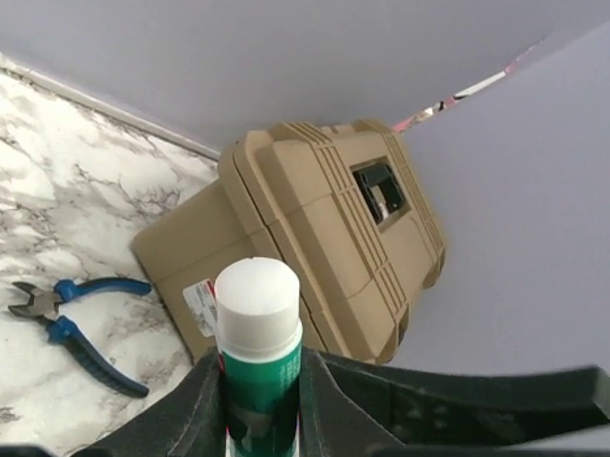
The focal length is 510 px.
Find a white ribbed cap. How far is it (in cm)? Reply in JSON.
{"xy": [255, 289], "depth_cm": 10.6}
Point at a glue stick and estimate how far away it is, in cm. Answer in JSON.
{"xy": [259, 334], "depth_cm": 10.7}
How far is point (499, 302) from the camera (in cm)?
77.0
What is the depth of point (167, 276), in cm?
53.1
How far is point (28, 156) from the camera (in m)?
0.481
